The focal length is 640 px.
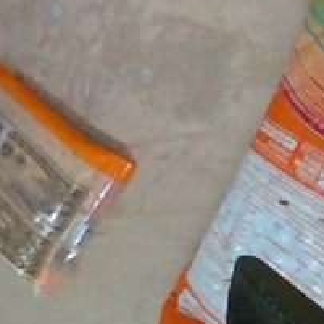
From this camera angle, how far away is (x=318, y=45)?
0.694 feet

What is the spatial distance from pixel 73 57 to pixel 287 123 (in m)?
0.126

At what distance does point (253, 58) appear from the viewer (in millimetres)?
253

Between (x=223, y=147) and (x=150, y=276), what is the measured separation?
6.7 centimetres

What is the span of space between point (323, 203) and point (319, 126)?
24 millimetres

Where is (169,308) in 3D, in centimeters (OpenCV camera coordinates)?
(0.2, 5.7, 26.3)

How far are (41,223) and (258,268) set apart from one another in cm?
21.6

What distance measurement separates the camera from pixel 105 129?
0.297 meters

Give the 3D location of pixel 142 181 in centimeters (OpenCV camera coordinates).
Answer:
(-0.9, 0.8, 28.7)

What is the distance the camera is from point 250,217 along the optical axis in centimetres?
23.0

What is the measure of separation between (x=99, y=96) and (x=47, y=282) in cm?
9.2

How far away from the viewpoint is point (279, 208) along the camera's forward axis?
222mm

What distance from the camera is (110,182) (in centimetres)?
29.0

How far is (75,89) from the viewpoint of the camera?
0.306 meters

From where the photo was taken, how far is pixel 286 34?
0.245 m

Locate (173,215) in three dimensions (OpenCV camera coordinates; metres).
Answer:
(0.004, 0.022, 0.279)

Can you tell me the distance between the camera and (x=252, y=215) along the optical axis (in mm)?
230
